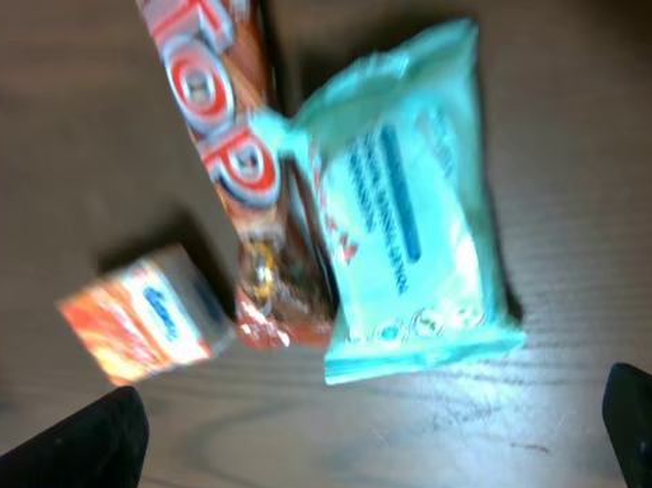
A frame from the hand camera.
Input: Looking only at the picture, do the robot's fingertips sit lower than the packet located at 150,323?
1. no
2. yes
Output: 2. yes
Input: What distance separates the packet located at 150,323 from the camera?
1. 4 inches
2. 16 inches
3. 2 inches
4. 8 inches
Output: 4. 8 inches
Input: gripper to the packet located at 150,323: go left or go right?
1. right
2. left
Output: 2. left
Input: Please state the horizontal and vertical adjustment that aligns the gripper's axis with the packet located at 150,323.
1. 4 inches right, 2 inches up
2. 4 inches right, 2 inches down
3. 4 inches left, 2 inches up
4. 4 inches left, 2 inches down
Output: 4. 4 inches left, 2 inches down
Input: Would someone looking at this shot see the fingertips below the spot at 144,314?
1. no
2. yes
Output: 2. yes
